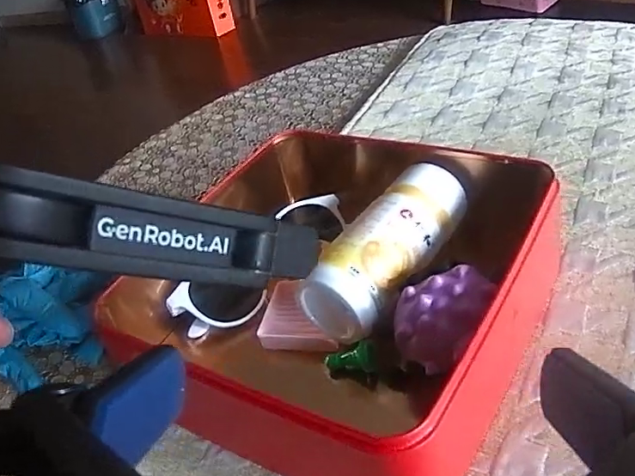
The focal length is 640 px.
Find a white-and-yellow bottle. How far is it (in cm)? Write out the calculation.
Pixel: (388, 247)
Edges: (352, 223), (413, 273)
Size in the image = √((413 - 352)² + (273 - 223)²) = 79 px
Actual size ≈ 3.9 cm
Depth = focal length × actual size / size in the image = 640 × 3.9 / 79 = 31.6 cm
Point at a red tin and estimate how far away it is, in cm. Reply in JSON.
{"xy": [466, 445], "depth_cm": 24.2}
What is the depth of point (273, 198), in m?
0.40
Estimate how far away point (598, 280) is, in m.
0.33
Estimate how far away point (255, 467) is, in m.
0.27
